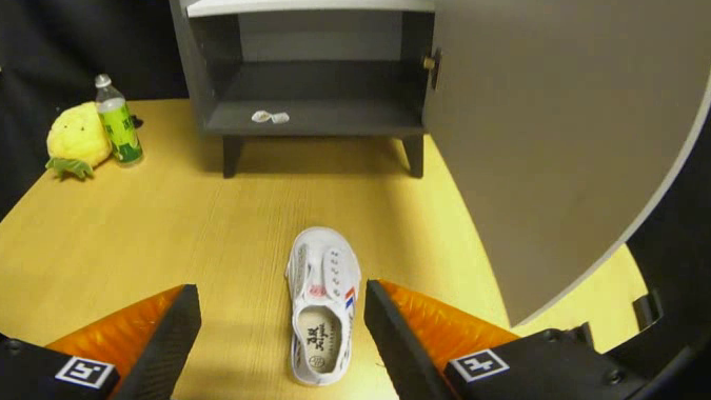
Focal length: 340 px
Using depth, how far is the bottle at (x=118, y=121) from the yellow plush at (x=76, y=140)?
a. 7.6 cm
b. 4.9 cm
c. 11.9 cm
c.
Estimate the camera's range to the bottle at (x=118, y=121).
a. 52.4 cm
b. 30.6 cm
a.
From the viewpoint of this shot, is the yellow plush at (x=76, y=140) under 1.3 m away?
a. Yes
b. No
a.
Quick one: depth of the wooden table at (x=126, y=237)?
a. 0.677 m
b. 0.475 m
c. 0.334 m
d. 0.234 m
b.
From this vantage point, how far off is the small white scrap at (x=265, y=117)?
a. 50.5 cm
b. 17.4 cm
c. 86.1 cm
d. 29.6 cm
a.
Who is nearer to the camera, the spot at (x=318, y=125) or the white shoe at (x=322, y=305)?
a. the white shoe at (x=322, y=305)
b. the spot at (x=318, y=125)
a.
